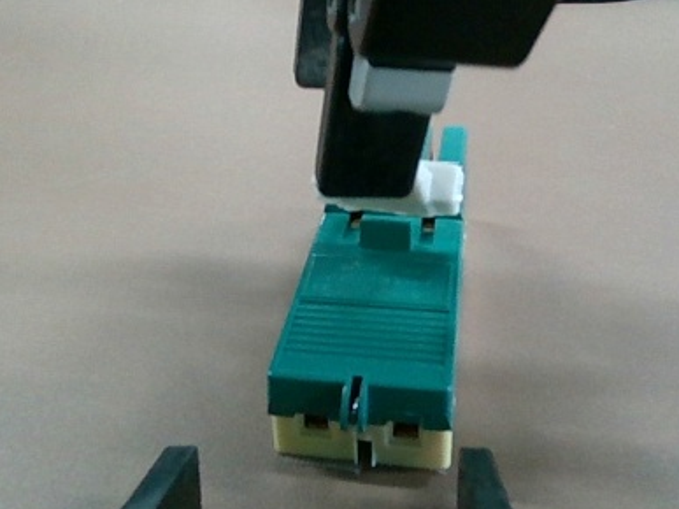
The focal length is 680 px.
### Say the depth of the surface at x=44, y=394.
19.2 centimeters.

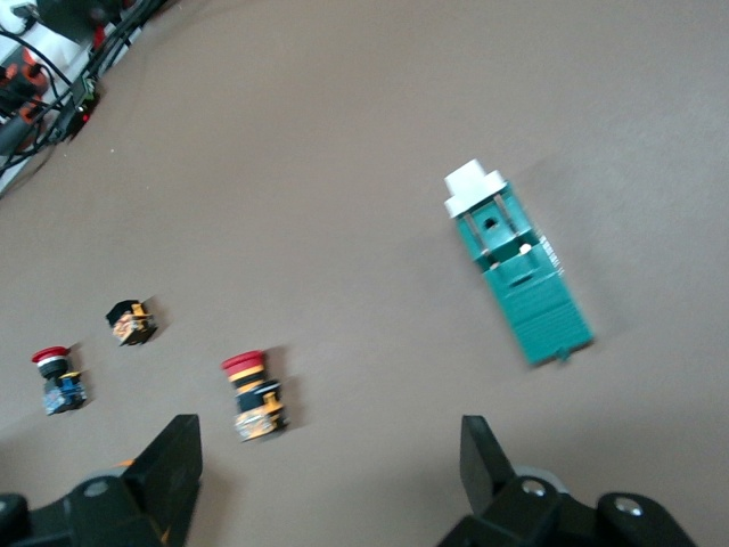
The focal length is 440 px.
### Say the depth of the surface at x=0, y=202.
67.5 centimeters.

